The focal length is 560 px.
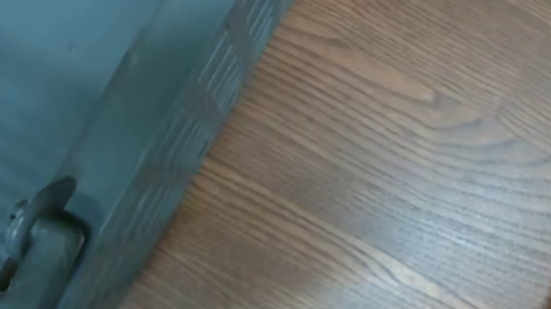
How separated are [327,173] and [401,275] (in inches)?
3.59

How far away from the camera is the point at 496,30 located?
409 millimetres

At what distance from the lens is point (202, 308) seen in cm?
40.6

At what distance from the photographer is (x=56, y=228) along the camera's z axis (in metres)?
0.207

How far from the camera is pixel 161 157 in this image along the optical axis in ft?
0.854

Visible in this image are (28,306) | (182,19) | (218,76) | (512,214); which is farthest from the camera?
(512,214)

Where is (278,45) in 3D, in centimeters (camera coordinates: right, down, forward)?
(0.4, -8.1, 42.0)

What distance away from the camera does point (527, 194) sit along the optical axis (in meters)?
0.396

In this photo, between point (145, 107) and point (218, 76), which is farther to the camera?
point (218, 76)

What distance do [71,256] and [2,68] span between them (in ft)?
0.843

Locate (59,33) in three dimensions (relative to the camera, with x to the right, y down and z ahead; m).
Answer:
(-0.150, -0.085, 0.417)

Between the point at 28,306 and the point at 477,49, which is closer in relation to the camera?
the point at 28,306

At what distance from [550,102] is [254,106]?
0.222 m

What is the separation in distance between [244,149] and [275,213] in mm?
52

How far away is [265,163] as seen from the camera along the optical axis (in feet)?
1.354

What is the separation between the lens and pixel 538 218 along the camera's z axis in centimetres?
39.3

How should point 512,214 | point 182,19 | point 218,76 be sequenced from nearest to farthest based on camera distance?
point 182,19 < point 218,76 < point 512,214

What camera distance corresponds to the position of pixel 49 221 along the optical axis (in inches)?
8.16

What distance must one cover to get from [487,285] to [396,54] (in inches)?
7.22

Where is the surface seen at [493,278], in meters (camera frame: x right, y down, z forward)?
(0.159, 0.091, 0.392)

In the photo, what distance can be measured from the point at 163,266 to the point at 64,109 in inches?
5.08

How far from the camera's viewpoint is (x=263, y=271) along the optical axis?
40.6 centimetres

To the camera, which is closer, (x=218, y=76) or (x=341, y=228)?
(x=218, y=76)
